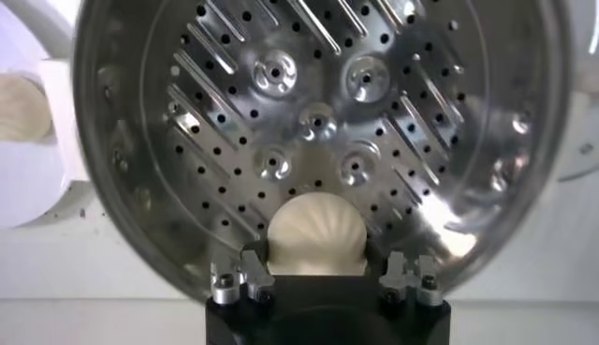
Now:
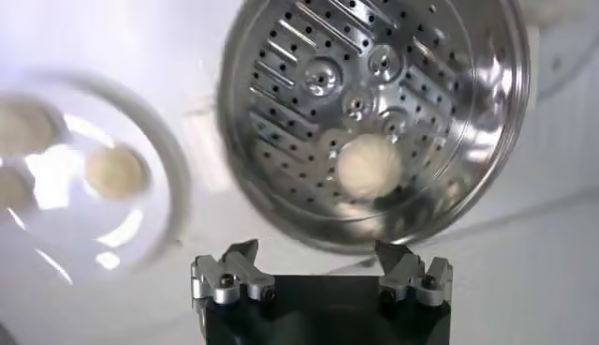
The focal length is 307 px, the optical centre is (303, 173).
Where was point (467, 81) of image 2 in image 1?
[470, 137]
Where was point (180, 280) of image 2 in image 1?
[76, 258]
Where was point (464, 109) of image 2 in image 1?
[456, 172]
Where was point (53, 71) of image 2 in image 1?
out of view
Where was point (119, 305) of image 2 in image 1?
out of view
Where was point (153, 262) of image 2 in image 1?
[49, 228]
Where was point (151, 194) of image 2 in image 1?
[61, 149]
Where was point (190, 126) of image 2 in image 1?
hidden
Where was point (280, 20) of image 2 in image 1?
out of view
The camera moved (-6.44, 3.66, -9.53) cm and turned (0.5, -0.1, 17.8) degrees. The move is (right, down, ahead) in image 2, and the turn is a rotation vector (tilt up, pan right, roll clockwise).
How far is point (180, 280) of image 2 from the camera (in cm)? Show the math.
Same point in image 1: (76, 258)
Lens distortion: small
Corrected for the turn = (76, 258) rotated by (-0.5, 0.1, -17.8) degrees = (113, 326)
Shift in x = 113 − 180 = -67 px
Pixels from centre = 113 − 303 = -190 px
Depth = (focal length × move right − pixels from centre × move ahead) ÷ shift = (307 × (-6.44) − (-190) × (-9.53)) ÷ (-67) = (-1977.08 − 1810.7) ÷ (-67) = -3787.78 ÷ (-67) = 56.5 cm
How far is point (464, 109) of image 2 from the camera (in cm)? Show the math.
Same point in image 1: (456, 172)
Lens distortion: small
Corrected for the turn = (456, 172) rotated by (-0.5, 0.1, -17.8) degrees = (449, 128)
Shift in y = 128 − 109 = 19 px
Pixels from centre = 128 − 173 = -45 px
Depth = (focal length × move down − pixels from centre × move ahead) ÷ shift = (307 × 3.66 − (-45) × (-9.53)) ÷ 19 = (1123.62 − 428.85) ÷ 19 = 694.77 ÷ 19 = 36.6 cm
